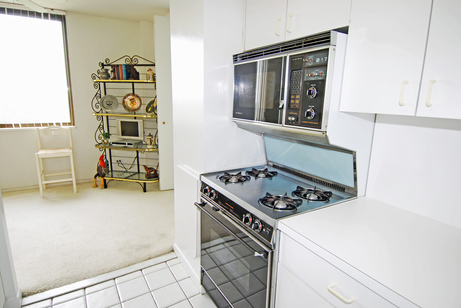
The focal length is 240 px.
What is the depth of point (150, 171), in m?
3.91
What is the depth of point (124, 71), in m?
4.05
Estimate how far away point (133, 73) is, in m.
3.57
